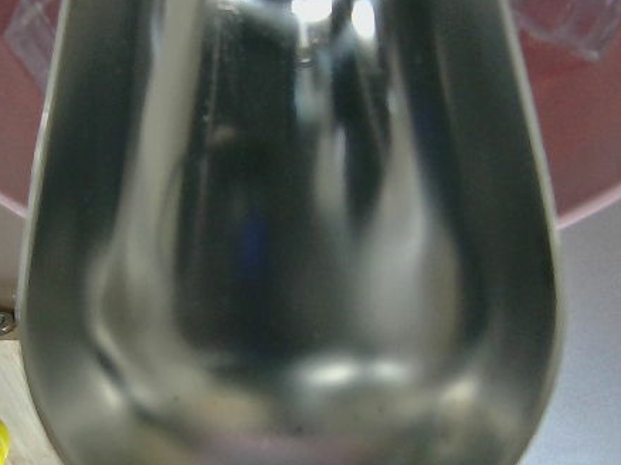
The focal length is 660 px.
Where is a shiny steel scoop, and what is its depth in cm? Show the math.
Pixel: (203, 228)
Edges: (26, 267), (555, 267)
Apparent span = 555 − 26 = 529 px
True span ≈ 10.2 cm
Distance from the camera = focal length × true span / apparent span = 660 × 10.2 / 529 = 12.7 cm
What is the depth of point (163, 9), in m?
0.131
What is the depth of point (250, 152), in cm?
12.6
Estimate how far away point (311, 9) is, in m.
0.132
